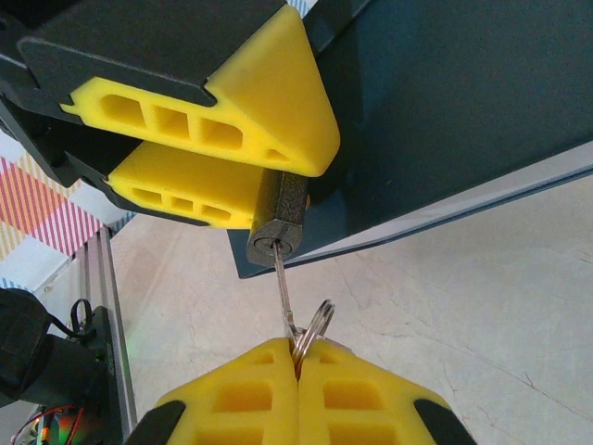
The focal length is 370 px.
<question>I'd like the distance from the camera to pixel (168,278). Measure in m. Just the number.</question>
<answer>0.437</answer>
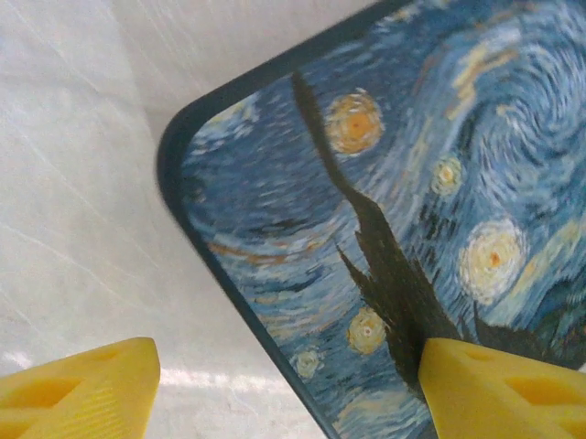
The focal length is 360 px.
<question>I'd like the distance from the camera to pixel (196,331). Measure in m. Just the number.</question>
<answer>0.147</answer>
